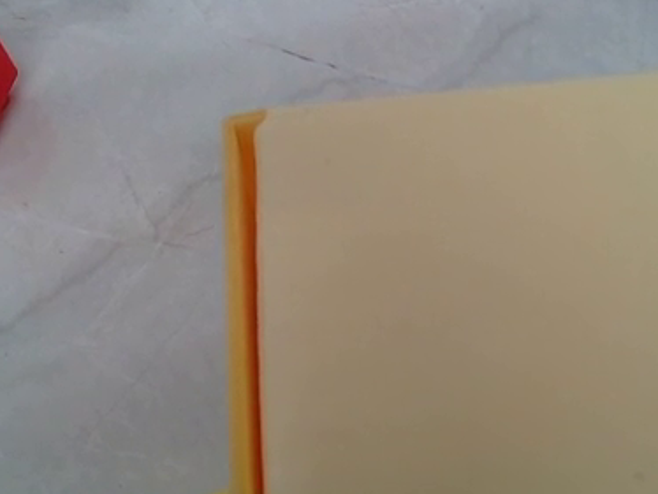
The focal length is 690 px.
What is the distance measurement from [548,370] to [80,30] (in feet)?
0.66

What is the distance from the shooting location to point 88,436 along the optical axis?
0.15 meters

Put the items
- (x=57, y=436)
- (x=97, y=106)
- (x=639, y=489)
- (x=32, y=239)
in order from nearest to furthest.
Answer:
(x=639, y=489) → (x=57, y=436) → (x=32, y=239) → (x=97, y=106)

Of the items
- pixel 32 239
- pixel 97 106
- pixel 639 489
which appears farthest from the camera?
pixel 97 106

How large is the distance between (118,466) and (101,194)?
0.235 ft

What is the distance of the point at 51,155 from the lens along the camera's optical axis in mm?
186

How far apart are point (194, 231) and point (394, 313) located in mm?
129

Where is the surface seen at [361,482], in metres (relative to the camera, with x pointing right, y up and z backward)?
(0.002, -0.015, -0.043)

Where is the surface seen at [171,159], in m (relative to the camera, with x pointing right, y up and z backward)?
(-0.042, 0.023, -0.183)

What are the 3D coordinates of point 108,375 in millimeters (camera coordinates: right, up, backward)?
(-50, -29, -153)

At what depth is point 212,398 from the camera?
150 mm

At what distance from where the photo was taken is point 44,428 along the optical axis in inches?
5.82

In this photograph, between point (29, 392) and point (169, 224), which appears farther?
point (169, 224)

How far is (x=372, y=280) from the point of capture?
0.163ft

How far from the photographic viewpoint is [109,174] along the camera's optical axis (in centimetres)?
18.1

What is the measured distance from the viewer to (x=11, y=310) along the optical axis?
6.40 inches

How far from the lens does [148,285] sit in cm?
16.4

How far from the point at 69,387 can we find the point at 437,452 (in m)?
0.13

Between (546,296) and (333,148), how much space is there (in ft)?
0.06

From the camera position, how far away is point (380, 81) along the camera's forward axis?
0.19 metres

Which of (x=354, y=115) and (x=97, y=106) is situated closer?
(x=354, y=115)

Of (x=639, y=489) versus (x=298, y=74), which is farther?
(x=298, y=74)
